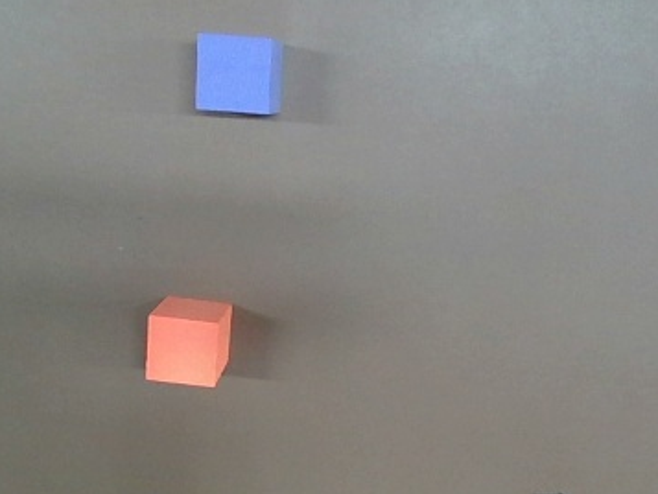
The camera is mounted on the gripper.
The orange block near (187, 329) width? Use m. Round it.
Edge to edge, the orange block near (187, 329) spans 0.07m.
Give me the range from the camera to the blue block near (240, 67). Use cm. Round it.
Seen from the camera, the blue block near (240, 67) lies at a depth of 57cm.
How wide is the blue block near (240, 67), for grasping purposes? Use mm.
The estimated width of the blue block near (240, 67) is 67mm.
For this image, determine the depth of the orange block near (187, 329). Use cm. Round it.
From the viewpoint of this photo, the orange block near (187, 329) is 62cm away.
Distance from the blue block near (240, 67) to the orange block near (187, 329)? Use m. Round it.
Between the orange block near (187, 329) and the blue block near (240, 67), the distance is 0.23m.
